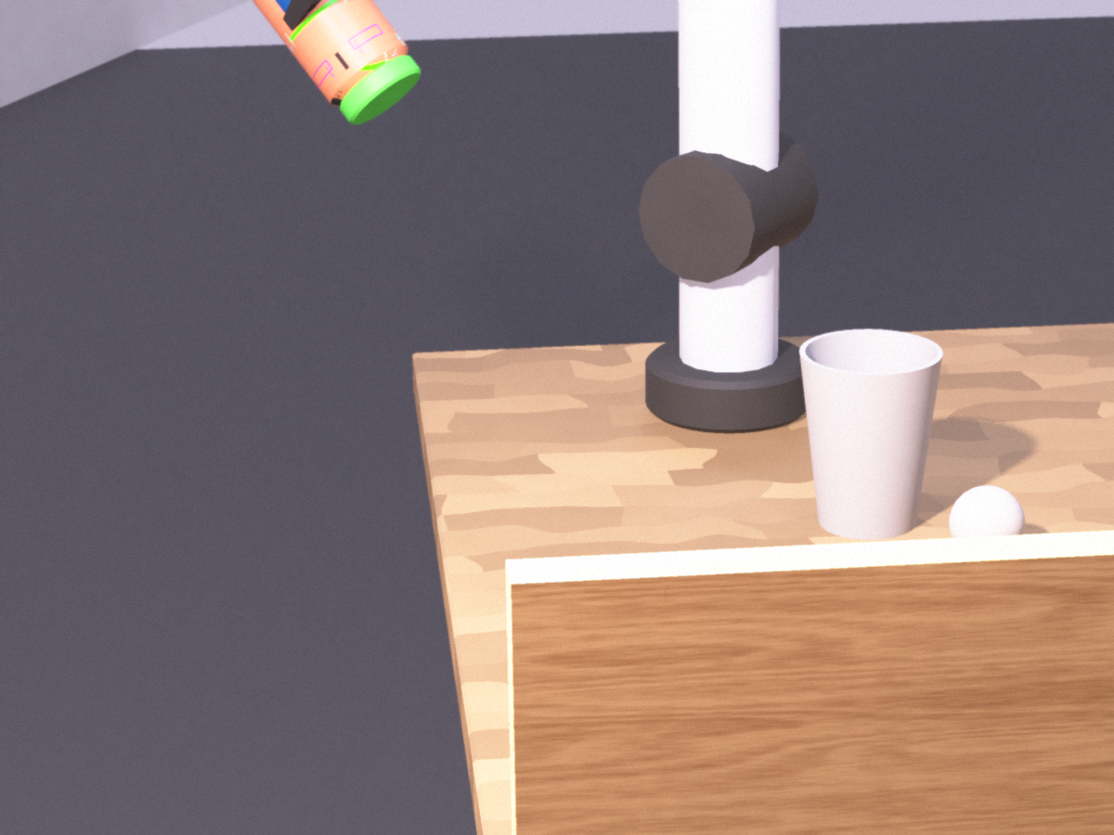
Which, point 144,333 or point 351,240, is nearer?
point 144,333

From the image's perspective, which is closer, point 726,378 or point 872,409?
point 872,409

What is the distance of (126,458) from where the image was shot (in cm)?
378.1

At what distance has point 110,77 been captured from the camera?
226.32 inches

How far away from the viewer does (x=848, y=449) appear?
1.72 metres

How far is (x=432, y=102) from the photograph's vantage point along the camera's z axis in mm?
5523

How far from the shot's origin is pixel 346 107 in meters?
2.02

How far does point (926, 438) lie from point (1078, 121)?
3696 mm

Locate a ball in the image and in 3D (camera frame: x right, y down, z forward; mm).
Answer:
(987,514), at (241, 54, 1688)

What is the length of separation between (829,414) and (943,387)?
29.3 cm

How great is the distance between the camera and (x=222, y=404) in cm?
397.0

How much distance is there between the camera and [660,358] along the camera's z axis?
76.78 inches

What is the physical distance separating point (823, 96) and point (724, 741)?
4597mm

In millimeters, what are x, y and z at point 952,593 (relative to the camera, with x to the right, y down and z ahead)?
(129, 58, 986)

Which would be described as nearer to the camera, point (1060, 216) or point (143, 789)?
point (143, 789)

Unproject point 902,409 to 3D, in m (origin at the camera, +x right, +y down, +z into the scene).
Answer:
(0.197, -0.004, 1.711)

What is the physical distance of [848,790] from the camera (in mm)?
1007

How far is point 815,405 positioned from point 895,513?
79 millimetres
